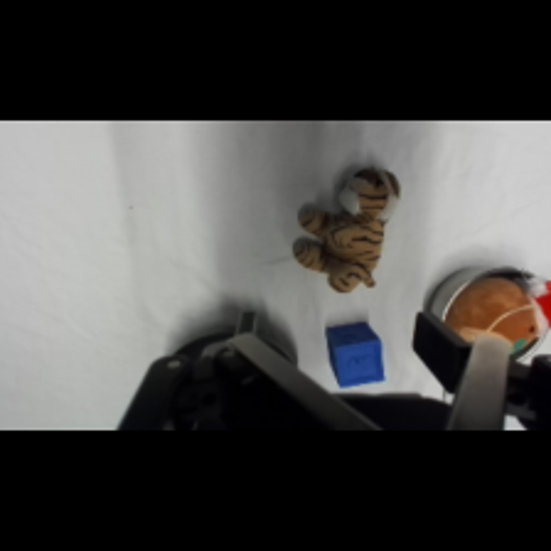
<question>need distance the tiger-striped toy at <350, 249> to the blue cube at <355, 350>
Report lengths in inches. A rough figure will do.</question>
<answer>5 in</answer>
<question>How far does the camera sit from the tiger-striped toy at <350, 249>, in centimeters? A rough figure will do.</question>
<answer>30 cm</answer>
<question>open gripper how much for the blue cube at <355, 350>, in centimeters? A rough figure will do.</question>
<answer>6 cm</answer>
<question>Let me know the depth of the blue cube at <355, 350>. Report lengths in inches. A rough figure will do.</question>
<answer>14 in</answer>
